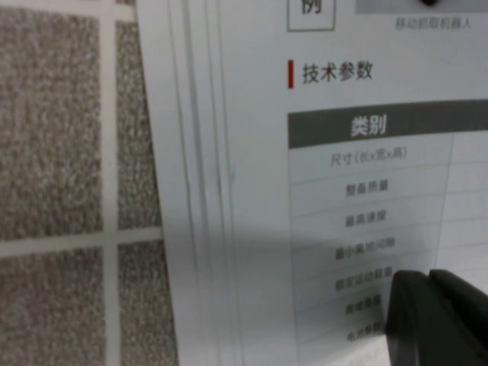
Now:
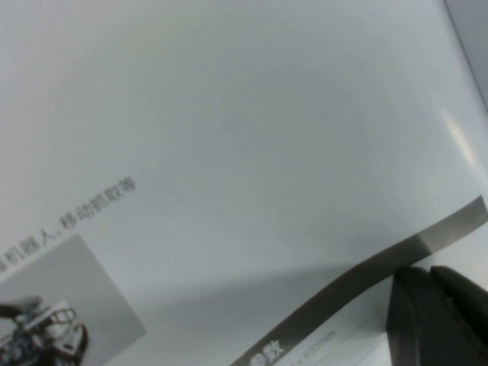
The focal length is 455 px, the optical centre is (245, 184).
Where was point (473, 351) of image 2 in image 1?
on the gripper
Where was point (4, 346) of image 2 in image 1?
out of view
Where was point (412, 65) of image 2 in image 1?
out of view
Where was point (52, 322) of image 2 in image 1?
out of view
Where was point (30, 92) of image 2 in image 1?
out of view
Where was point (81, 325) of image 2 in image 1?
out of view
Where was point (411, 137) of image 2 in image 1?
out of view
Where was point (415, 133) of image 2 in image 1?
out of view
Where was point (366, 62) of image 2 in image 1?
out of view
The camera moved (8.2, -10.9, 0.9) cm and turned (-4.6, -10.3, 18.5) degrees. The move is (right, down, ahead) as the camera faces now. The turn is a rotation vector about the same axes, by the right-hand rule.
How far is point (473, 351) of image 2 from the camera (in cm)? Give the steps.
In image 1: it moves with the camera, so can't triangulate
Estimated depth ~ 8.1 cm
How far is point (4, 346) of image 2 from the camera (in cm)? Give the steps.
In image 1: out of view, so can't triangulate
Estimated depth ~ 8.6 cm
